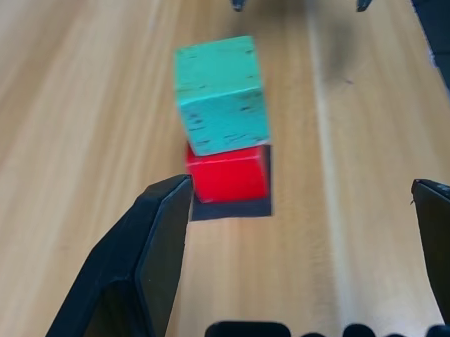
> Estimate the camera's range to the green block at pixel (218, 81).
Approx. 0.174 meters
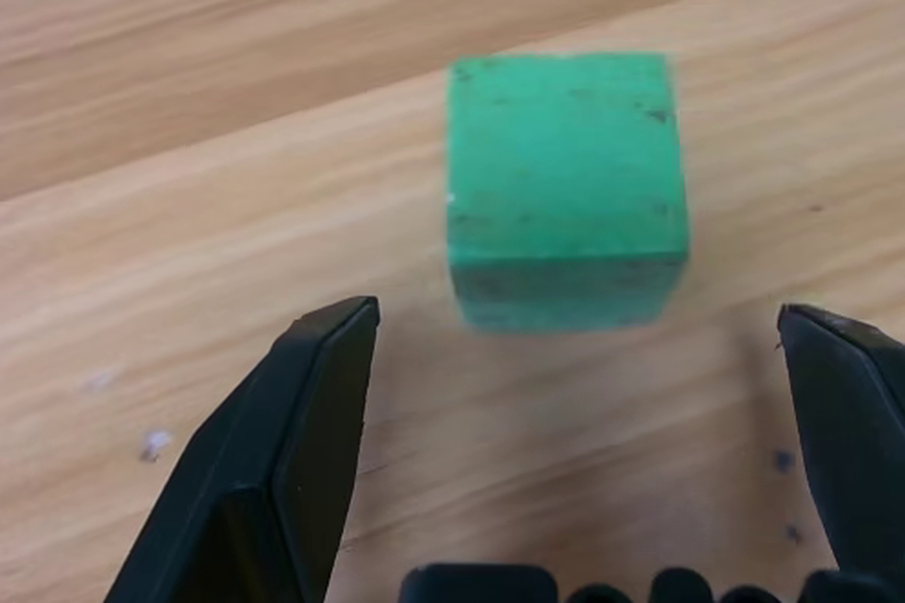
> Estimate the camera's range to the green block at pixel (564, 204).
Approx. 0.115 meters
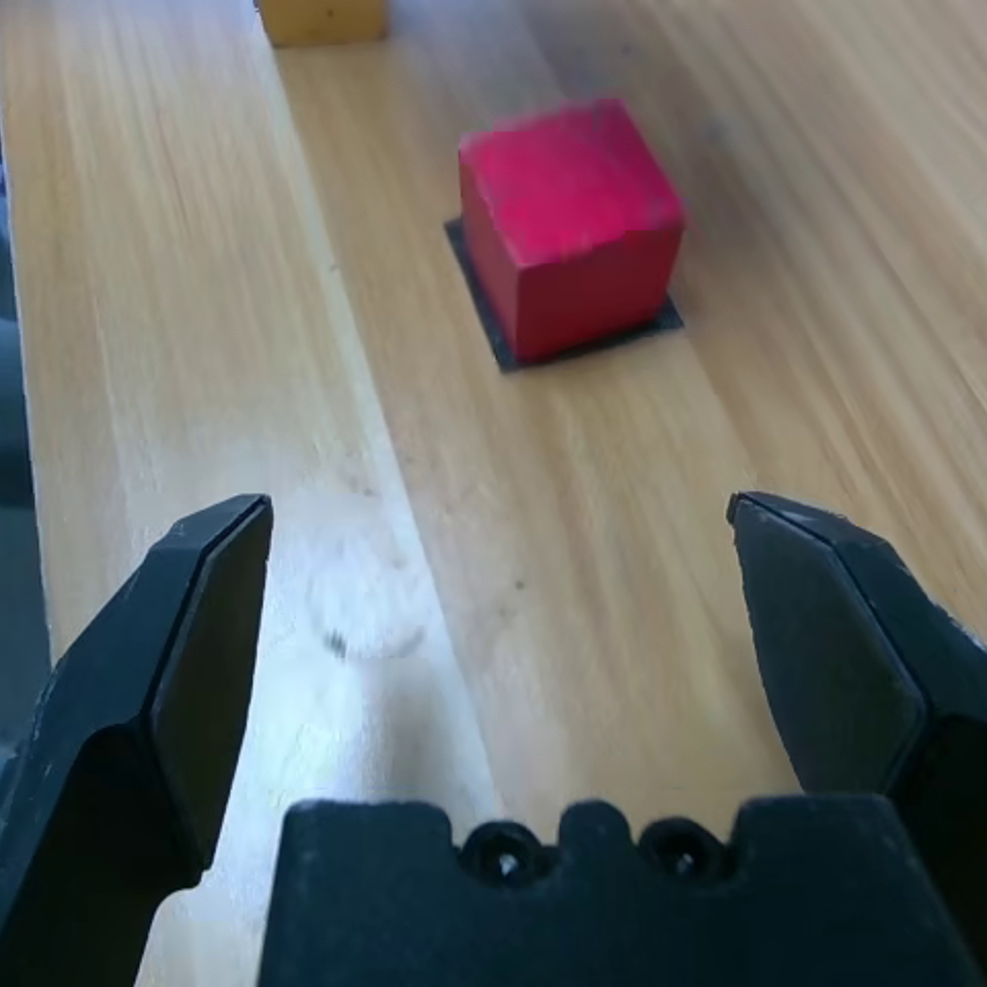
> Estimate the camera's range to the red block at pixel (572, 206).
Approx. 0.177 meters
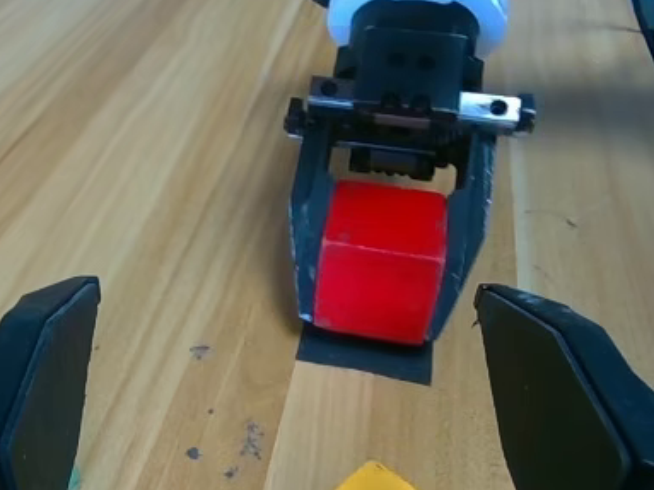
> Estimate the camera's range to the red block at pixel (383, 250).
Approx. 0.222 meters
